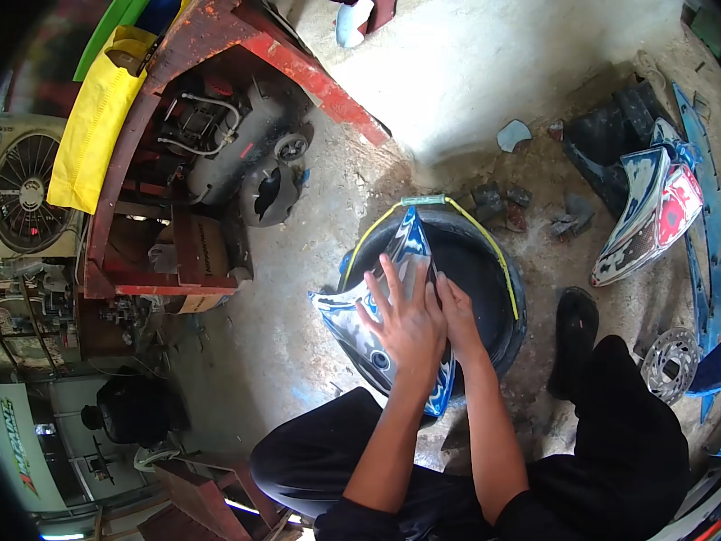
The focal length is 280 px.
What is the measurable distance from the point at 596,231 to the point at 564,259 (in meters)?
0.115

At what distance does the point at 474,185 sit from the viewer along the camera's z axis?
24.75 inches

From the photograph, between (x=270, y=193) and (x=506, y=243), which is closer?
(x=506, y=243)

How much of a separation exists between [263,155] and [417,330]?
0.818m

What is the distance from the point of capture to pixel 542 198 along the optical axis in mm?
537

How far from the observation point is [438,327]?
0.360 m

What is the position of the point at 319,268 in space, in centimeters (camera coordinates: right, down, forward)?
(-13.0, -0.6, 87.1)

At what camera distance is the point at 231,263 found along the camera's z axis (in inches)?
41.88

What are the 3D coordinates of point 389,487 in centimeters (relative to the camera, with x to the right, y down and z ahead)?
(3.0, 26.8, 26.6)

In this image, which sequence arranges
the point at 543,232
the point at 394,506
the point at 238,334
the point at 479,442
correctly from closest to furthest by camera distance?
1. the point at 394,506
2. the point at 479,442
3. the point at 543,232
4. the point at 238,334

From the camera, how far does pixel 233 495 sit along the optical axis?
3.821ft

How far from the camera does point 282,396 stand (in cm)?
96.5

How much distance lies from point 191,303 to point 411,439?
2.968 feet

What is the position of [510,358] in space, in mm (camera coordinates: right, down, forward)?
(227, 134, 361)

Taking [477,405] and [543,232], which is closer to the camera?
[477,405]

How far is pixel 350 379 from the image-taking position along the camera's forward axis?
2.696 feet

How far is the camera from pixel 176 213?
0.849 metres

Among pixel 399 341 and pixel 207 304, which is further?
pixel 207 304

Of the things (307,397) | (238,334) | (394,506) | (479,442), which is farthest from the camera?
(238,334)

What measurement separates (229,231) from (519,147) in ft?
3.536

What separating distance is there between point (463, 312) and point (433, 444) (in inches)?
20.93

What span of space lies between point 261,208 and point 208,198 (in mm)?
209

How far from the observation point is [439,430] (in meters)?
0.661
